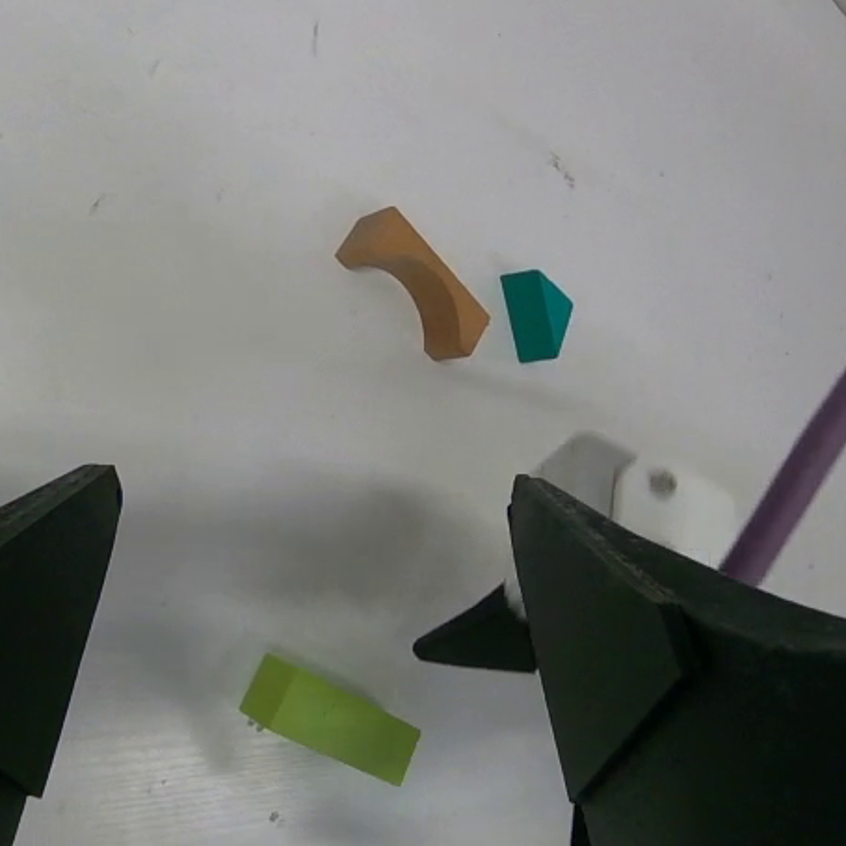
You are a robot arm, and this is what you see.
If the teal peaked block @ (536, 315) is dragged toward the green block @ (330, 716), which side of the teal peaked block @ (536, 315) trails, left or right?
right
If a visual-servo error is the green block @ (330, 716)'s pixel position minus the teal peaked block @ (536, 315)'s, does the x part of that error point right or left?
left
